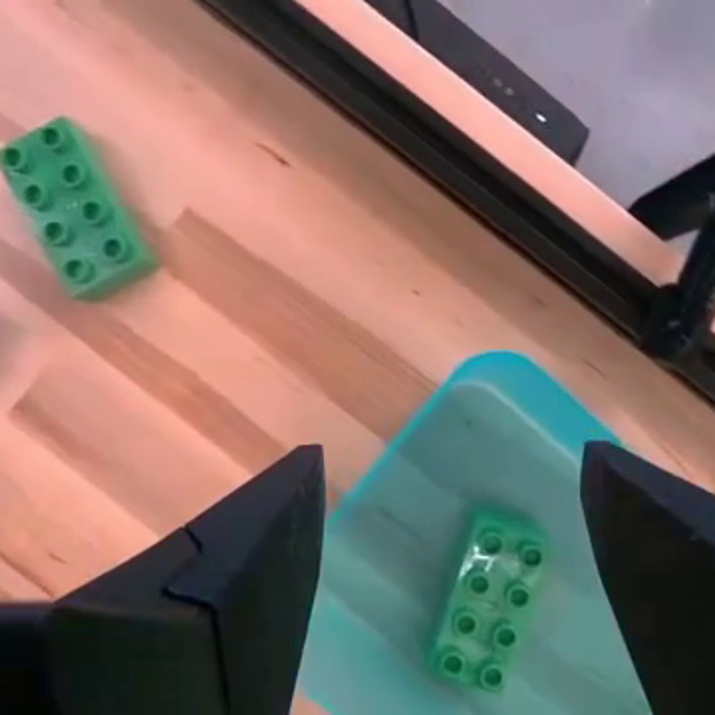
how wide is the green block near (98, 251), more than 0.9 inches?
yep
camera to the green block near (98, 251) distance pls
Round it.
The camera is 0.25 meters from the green block near (98, 251).
